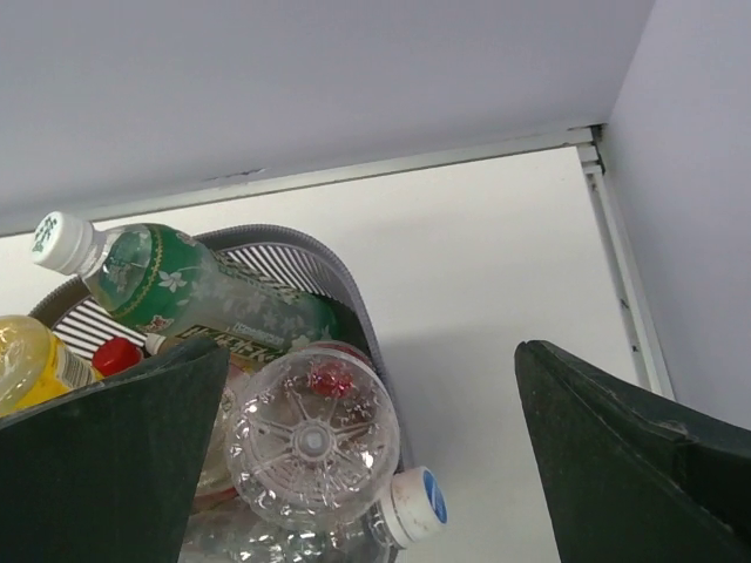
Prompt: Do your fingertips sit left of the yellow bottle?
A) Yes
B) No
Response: B)

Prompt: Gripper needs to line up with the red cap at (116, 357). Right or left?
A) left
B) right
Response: A)

